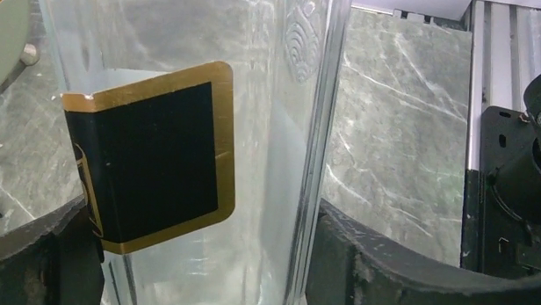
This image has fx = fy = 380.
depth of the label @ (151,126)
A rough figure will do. 9 cm
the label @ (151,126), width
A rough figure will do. 4 cm
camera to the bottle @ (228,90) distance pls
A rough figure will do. 9 cm
